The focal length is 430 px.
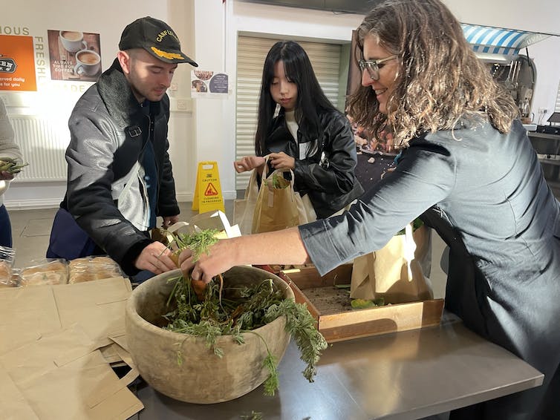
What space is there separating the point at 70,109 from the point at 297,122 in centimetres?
387

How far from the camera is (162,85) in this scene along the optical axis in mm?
1716

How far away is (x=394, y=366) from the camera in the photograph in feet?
3.46

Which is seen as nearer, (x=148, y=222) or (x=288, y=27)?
(x=148, y=222)

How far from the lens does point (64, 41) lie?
480cm

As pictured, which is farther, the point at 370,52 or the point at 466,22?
the point at 466,22

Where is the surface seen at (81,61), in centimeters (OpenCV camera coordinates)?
(-226, -170, 490)

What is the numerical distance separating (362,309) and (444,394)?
31 cm

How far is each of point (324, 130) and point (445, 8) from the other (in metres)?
1.05

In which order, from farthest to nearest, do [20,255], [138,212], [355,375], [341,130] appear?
[20,255], [341,130], [138,212], [355,375]

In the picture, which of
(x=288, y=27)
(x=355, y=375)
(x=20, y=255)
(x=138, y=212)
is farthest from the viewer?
(x=288, y=27)

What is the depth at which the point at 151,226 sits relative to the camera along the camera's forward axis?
76.0 inches

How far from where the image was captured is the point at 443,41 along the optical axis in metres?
1.06

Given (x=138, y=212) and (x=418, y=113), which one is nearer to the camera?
(x=418, y=113)

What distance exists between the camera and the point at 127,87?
166 cm

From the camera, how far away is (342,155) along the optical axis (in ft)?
6.98

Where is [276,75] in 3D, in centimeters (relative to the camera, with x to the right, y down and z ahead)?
(-2, -66, 210)

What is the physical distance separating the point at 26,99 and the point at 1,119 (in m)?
2.89

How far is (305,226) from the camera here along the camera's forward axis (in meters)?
0.99

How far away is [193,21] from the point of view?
16.7 feet

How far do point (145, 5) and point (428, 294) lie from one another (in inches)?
195

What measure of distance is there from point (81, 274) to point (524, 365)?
4.23ft

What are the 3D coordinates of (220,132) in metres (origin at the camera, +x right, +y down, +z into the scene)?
(-0.76, -0.99, 5.46)
